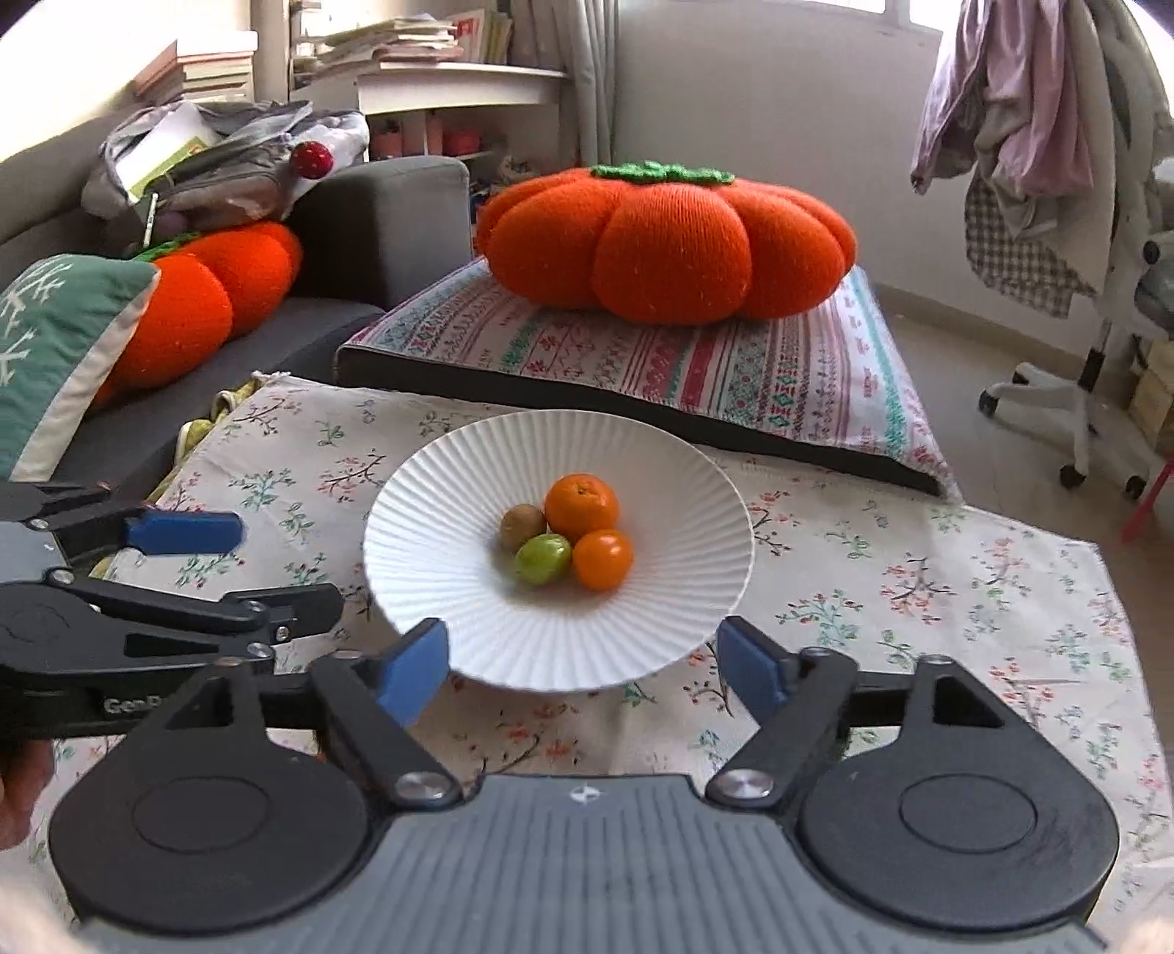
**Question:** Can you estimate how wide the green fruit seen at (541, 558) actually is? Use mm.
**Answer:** Roughly 32 millimeters.

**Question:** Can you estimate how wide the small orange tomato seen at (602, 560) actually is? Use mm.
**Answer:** Roughly 34 millimeters.

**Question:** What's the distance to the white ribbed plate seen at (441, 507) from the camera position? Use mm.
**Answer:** Roughly 320 millimeters.

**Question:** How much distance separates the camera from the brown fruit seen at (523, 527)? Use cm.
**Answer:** Roughly 31.3 centimeters.

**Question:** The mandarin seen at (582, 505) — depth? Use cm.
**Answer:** Roughly 30.8 centimeters.

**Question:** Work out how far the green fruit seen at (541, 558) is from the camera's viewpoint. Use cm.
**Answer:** Roughly 29.2 centimeters.

